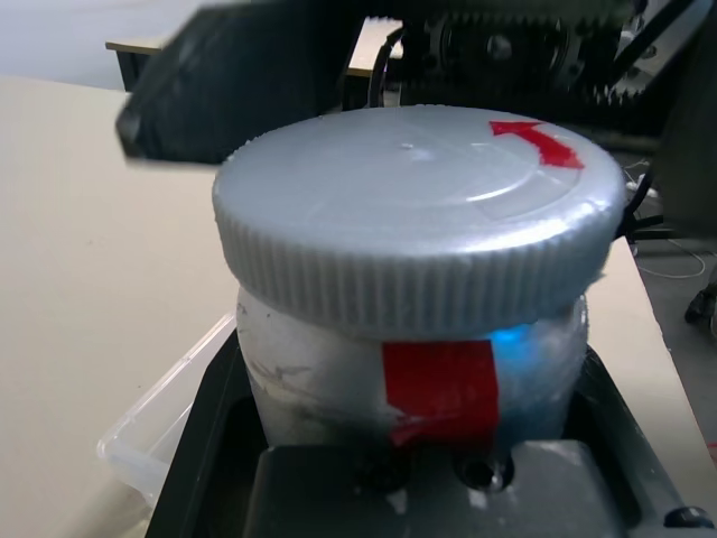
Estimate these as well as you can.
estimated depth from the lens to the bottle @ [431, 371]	62 mm.
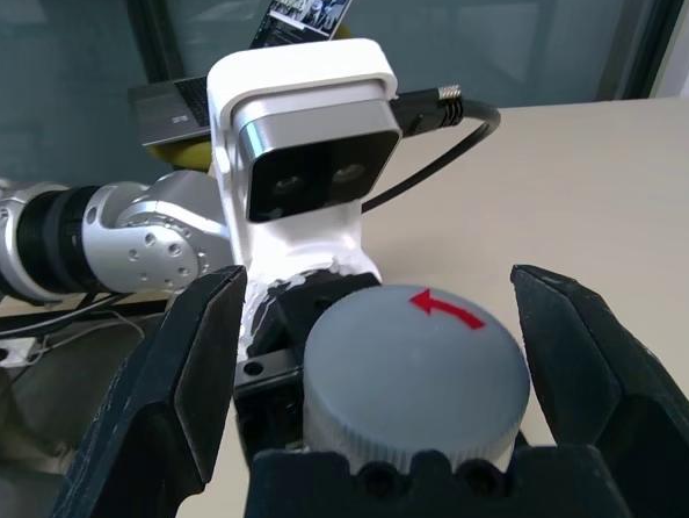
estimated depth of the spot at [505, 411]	99 mm.
